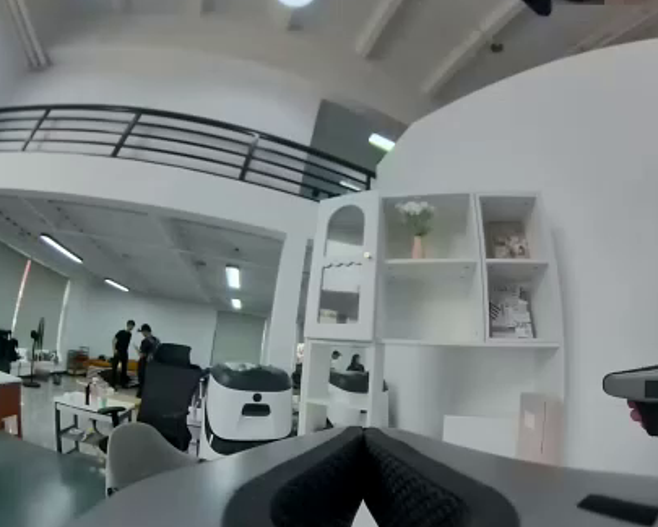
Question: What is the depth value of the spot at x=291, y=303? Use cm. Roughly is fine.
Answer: 237 centimeters

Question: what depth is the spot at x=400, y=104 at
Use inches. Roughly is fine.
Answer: 150 inches

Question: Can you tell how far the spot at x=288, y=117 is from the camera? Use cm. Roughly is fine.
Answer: 330 centimeters

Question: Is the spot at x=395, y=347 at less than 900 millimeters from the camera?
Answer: no

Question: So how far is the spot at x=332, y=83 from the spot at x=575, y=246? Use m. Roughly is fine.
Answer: 3.99 meters

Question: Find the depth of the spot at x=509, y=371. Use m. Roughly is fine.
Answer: 0.93 meters

